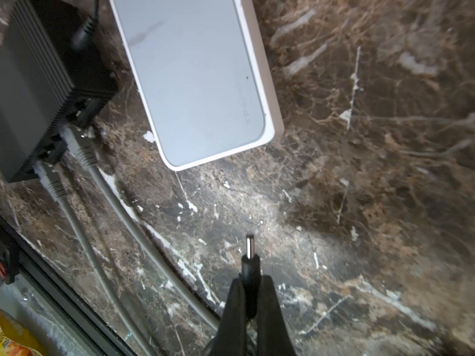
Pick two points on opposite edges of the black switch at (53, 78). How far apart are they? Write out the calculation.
True span ≈ 15.0 cm
Opposite edges: (14, 182), (79, 11)
Span in the image = √((79 − 14)² + (182 − 11)²) = 183 px
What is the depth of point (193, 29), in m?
0.096
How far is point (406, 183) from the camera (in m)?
0.098
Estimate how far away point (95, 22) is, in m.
0.125
